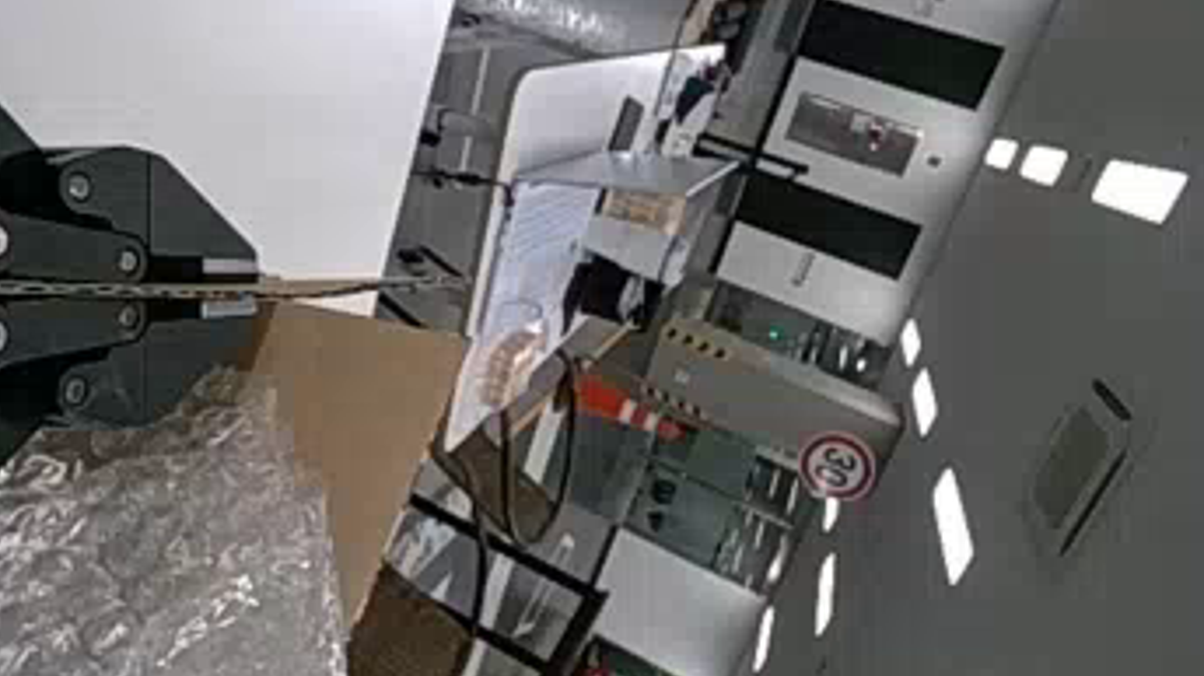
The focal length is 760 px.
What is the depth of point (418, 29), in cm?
48.1
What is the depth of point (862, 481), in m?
4.713
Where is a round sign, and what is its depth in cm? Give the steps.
Pixel: (841, 467)
Edge pixels: (799, 467), (876, 467)
Apparent span = 876 - 799 = 77 px
Physical span ≈ 46.0 cm
Distance = focal length · physical span / apparent span = 760 · 46.0 / 77 = 454.0 cm
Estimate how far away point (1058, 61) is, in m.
7.473
